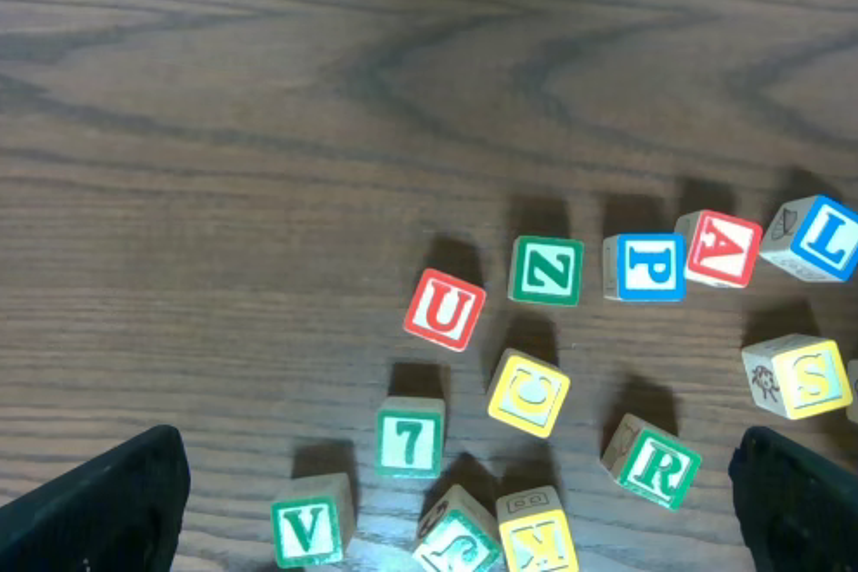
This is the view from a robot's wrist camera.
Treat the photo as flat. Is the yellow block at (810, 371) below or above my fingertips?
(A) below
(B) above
(B) above
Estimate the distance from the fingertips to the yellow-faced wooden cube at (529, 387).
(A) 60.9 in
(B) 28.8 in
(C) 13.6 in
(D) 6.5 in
(D) 6.5 in
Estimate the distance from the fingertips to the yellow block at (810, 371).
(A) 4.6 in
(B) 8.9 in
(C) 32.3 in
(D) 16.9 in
(B) 8.9 in
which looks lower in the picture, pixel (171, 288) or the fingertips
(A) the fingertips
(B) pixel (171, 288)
(A) the fingertips
